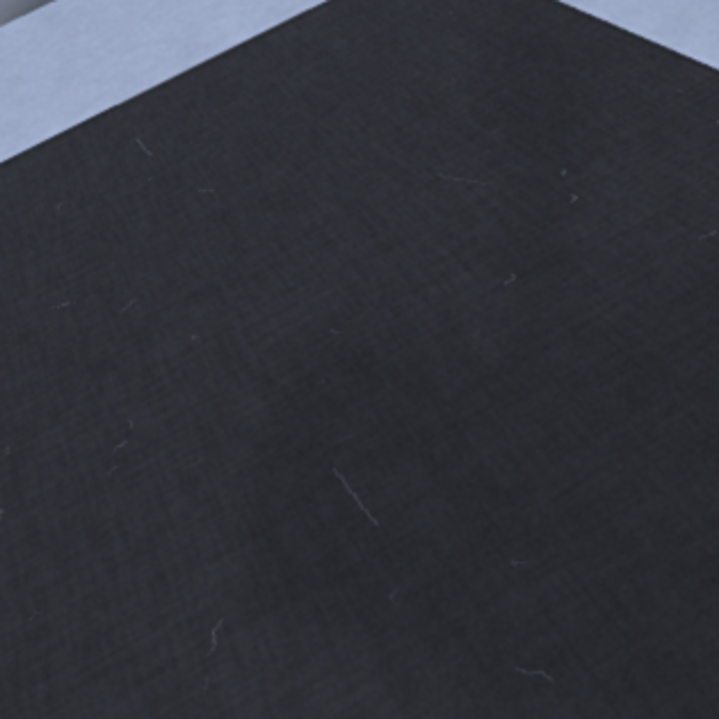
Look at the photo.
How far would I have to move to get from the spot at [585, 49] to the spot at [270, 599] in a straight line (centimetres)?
About 29.6 cm, straight-line.
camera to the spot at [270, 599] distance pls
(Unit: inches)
9.6 in from the camera.
